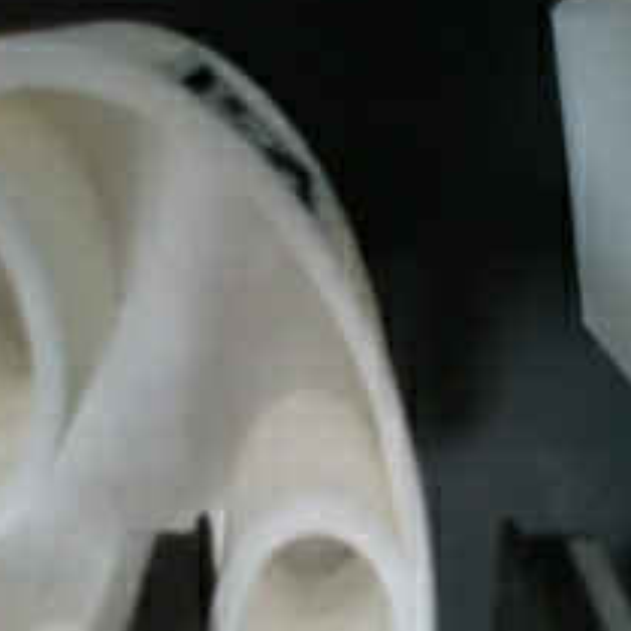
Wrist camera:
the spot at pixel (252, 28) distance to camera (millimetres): 85
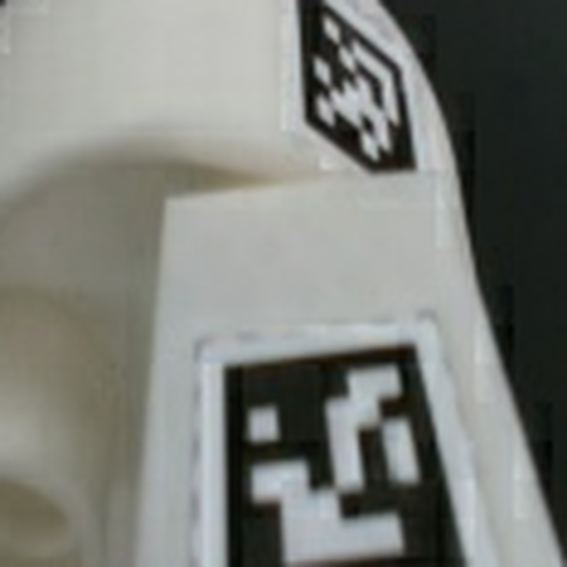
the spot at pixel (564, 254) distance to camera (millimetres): 172
